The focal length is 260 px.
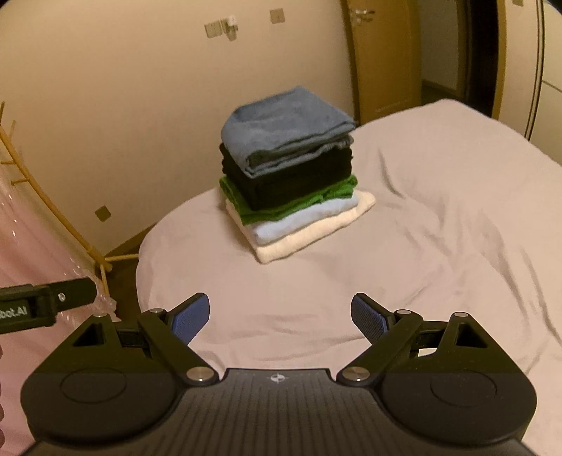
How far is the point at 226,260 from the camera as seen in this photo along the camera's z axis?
0.607 metres

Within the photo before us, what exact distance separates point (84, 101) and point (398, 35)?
7.283ft

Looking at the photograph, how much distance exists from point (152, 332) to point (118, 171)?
1562 mm

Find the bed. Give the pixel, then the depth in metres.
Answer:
[439, 228], 0.545 metres

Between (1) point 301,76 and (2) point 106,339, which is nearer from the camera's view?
(2) point 106,339

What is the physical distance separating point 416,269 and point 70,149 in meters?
1.617

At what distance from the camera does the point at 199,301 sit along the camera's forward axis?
0.381 ft

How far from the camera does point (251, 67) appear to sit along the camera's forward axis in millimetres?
1325

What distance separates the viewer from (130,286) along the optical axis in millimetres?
1353

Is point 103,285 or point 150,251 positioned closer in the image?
point 150,251

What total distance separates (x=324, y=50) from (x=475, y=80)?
100.04 inches

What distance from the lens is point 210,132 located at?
4.830 feet

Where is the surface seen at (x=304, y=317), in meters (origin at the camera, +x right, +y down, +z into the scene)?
(0.049, 0.154, 0.493)

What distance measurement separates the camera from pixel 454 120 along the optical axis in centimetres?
86.0

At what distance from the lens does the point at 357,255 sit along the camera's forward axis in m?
0.563

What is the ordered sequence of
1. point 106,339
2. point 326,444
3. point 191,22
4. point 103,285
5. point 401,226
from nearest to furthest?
point 326,444 → point 106,339 → point 401,226 → point 191,22 → point 103,285

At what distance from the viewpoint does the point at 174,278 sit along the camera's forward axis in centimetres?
60.2

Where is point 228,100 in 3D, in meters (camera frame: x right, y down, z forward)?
(-0.302, -0.823, 1.400)
